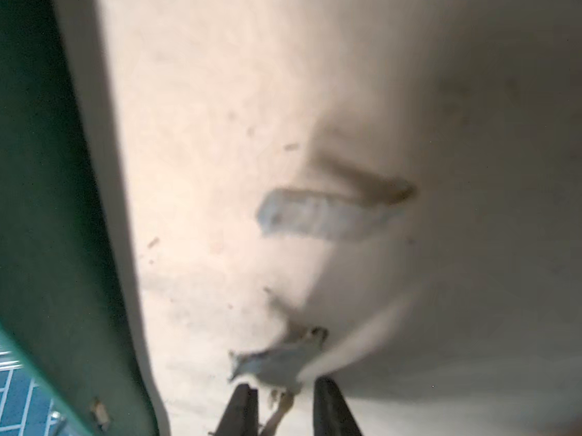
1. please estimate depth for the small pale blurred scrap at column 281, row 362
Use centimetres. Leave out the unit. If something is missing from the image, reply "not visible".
9
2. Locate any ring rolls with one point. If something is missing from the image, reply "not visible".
not visible
